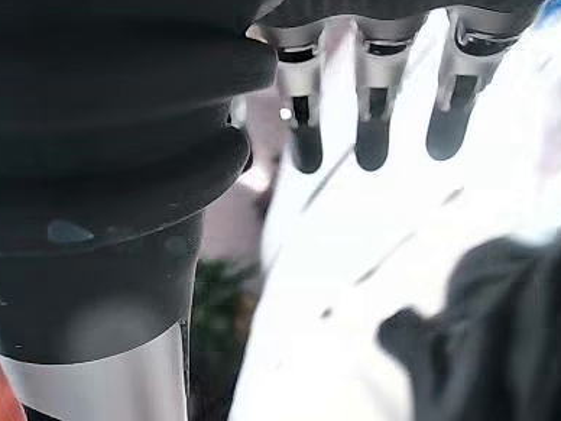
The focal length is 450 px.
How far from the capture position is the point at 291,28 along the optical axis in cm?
11.1

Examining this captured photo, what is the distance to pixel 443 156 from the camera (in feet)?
0.55

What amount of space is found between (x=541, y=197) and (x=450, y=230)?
0.492 ft

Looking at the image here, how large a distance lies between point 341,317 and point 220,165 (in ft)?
1.83

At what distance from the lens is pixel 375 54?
13.4 centimetres

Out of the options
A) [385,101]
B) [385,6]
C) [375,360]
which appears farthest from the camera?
[375,360]

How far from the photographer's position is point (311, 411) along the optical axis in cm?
55.1

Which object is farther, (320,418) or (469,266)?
(320,418)

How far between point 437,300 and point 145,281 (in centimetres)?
41.5

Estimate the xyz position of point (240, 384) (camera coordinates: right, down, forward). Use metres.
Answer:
(-0.074, 0.330, 0.836)

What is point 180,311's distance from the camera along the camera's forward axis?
2.97 inches

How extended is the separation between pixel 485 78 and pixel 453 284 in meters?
0.28

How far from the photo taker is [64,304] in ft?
0.21

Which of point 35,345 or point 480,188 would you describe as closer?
point 35,345

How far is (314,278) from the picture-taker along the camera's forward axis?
2.487ft

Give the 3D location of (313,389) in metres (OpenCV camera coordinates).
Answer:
(0.045, 0.237, 0.574)

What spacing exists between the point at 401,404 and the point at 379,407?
0.113ft

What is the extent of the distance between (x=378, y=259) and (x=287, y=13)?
508 millimetres

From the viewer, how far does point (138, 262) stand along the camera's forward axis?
6.5 centimetres

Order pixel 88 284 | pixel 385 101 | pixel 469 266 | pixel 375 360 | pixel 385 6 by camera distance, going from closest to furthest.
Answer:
1. pixel 88 284
2. pixel 385 6
3. pixel 385 101
4. pixel 469 266
5. pixel 375 360

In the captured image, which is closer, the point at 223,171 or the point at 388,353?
the point at 223,171

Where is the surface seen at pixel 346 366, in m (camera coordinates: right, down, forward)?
(0.082, 0.188, 0.526)

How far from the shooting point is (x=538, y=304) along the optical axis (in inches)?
9.24
